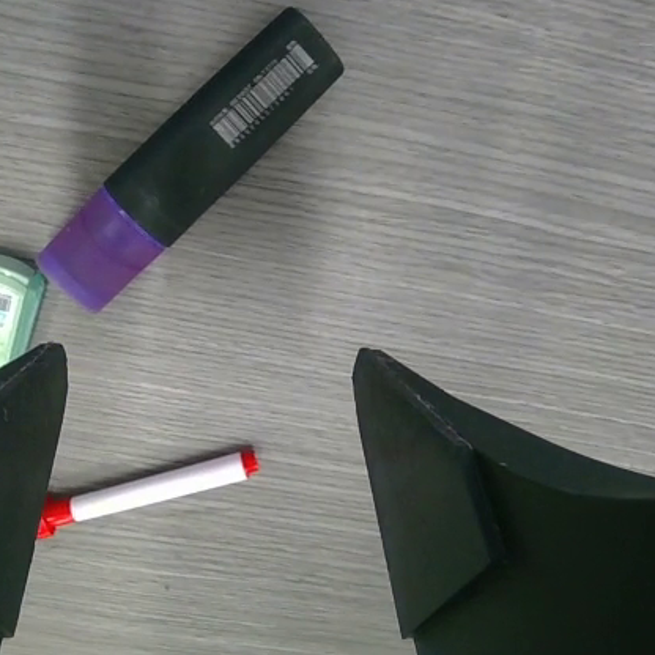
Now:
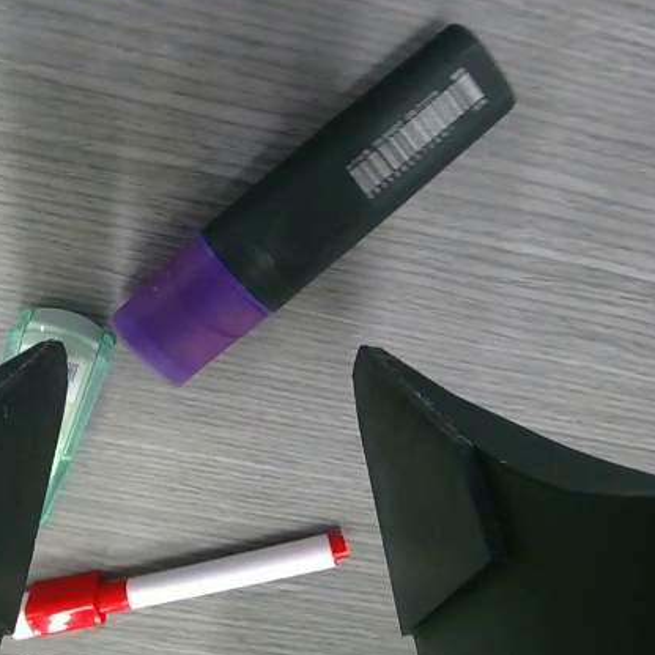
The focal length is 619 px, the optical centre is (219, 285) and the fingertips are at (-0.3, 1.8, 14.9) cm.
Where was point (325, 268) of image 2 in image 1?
[206, 210]
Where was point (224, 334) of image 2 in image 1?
[129, 268]
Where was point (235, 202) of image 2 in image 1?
[128, 158]
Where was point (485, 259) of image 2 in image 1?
[345, 201]
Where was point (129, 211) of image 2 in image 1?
[49, 171]
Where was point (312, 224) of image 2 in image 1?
[188, 171]
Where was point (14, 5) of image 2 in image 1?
out of view
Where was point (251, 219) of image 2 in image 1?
[141, 172]
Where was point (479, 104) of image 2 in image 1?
[311, 69]
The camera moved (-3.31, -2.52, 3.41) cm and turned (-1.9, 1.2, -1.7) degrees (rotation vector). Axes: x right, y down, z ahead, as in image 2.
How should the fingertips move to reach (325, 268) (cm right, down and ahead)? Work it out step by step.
In image 1: (206, 210)
Lens distortion: small
With the camera's turn undone = (206, 210) rotated by (1.9, -1.2, 1.7) degrees = (195, 188)
Parallax in x = 195 - 325 = -130 px
Pixels from centre = 195 - 219 = -24 px
Depth = (focal length · move right - pixels from centre · move ahead) / parallax = (619 · (-3.31) - (-24) · 3.41) / (-130) = (-2048.89 - (-81.84)) / (-130) = -1967.05 / (-130) = 15.1 cm
Right of the camera = (x - centre x) · depth / focal length = (325 - 219) · 15.1 / 619 = 2.6 cm
Down from the camera = (y - centre y) · depth / focal length = (268 - 285) · 15.1 / 619 = -0.4 cm
Offset = (right, down, depth) - fingertips = (2.6, -0.4, 15.1) - (-0.3, 1.8, 14.9) = (2.9, -2.2, 0.2) cm
Would the fingertips close on that exact spot? no
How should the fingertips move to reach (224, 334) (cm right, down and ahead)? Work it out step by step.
In image 1: (129, 268)
Lens distortion: small
With the camera's turn undone = (129, 268) rotated by (1.9, -1.2, 1.7) degrees = (116, 244)
Parallax in x = 116 - 224 = -108 px
Pixels from centre = 116 - 219 = -103 px
Depth = (focal length · move right - pixels from centre · move ahead) / parallax = (619 · (-3.31) - (-103) · 3.41) / (-108) = (-2048.89 - (-351.23)) / (-108) = -1697.66 / (-108) = 15.7 cm
Right of the camera = (x - centre x) · depth / focal length = (224 - 219) · 15.7 / 619 = 0.1 cm
Down from the camera = (y - centre y) · depth / focal length = (334 - 285) · 15.7 / 619 = 1.2 cm
Offset = (right, down, depth) - fingertips = (0.1, 1.2, 15.7) - (-0.3, 1.8, 14.9) = (0.4, -0.6, 0.8) cm
Would the fingertips close on that exact spot? maybe
